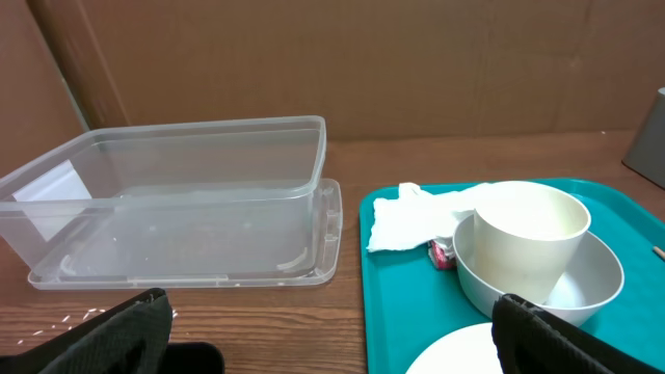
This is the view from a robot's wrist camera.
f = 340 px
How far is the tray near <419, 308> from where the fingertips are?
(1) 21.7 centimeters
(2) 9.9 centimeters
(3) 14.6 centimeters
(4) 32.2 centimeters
1
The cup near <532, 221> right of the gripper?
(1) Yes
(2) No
1
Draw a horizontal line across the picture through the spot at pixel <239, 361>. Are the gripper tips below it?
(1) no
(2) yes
1
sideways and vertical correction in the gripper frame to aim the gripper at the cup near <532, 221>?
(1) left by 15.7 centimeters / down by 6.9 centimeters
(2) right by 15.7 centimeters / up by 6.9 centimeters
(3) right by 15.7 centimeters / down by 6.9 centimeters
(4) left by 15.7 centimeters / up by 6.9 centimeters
3
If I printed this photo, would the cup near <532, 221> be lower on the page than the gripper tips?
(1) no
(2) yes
1
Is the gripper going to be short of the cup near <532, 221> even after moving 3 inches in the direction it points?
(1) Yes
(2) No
1
